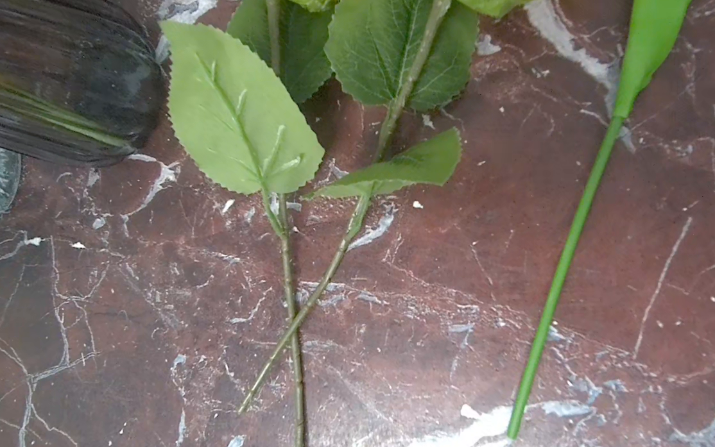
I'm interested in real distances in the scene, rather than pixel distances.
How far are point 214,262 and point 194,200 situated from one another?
1.62 inches

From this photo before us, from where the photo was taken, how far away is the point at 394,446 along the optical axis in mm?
229

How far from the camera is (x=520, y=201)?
0.20 m

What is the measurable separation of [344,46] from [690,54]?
5.96 inches

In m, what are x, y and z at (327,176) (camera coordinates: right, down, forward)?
(-0.017, -0.025, 0.249)

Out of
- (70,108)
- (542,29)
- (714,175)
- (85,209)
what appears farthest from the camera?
(85,209)

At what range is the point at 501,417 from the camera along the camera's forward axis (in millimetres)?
206

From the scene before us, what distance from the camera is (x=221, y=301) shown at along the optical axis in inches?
10.99

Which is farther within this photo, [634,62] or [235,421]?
[235,421]

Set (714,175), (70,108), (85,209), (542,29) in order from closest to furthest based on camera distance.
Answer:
(714,175) < (542,29) < (70,108) < (85,209)

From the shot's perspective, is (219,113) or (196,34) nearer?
(196,34)

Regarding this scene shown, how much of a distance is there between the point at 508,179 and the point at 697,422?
0.410 feet

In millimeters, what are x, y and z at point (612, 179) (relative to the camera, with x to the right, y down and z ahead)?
(114, -18, 189)

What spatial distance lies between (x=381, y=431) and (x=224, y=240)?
0.14 metres

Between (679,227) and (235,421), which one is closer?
(679,227)

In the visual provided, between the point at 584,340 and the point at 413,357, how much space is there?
0.08 metres

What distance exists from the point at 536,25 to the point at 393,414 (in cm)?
19.7

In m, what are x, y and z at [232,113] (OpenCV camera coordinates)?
(-0.062, -0.051, 0.220)

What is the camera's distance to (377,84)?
21.8cm

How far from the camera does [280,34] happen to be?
23.5cm

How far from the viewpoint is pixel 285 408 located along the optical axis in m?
0.26

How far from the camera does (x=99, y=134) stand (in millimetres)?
278

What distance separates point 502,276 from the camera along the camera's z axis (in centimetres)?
20.7
